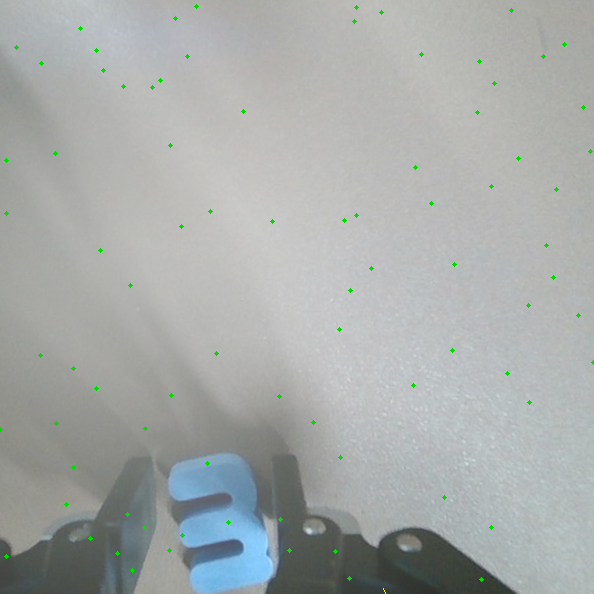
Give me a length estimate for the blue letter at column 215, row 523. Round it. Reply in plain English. The object referred to as the blue letter at column 215, row 523 is roughly 4 cm long.
